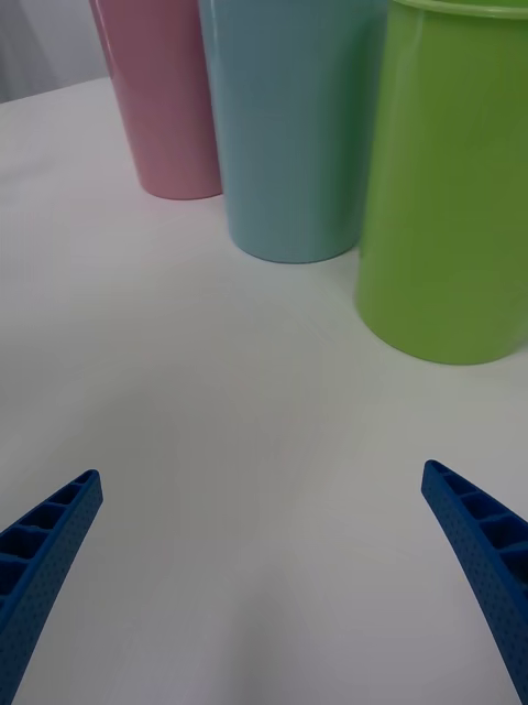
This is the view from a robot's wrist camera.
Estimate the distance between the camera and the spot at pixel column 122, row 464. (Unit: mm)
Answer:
About 287 mm
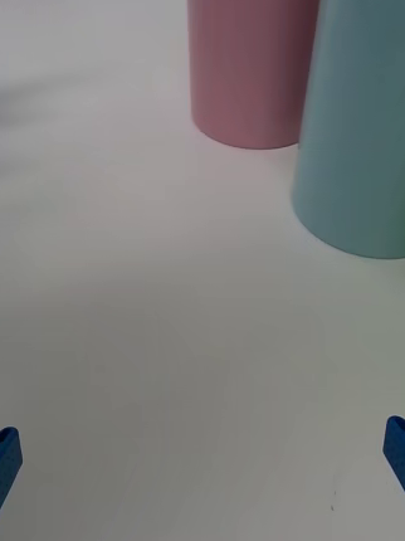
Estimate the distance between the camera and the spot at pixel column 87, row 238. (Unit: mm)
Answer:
About 444 mm
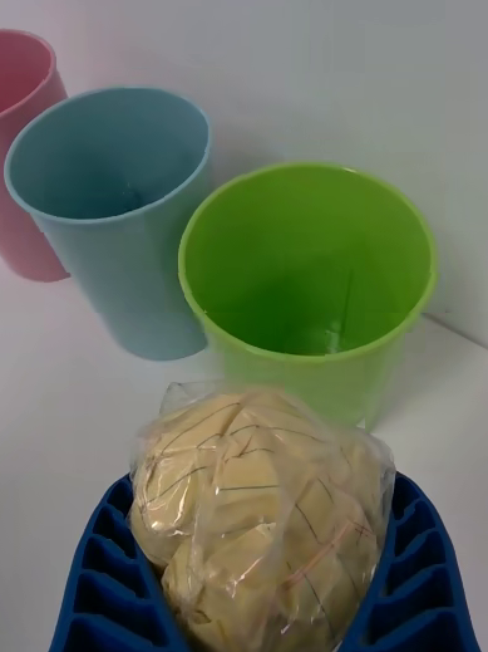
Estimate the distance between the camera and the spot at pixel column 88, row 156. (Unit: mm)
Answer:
About 475 mm
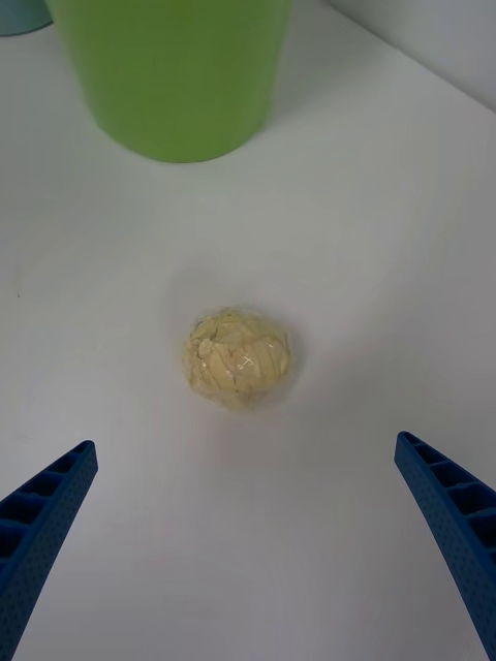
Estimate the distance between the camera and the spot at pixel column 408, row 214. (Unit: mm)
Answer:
About 320 mm
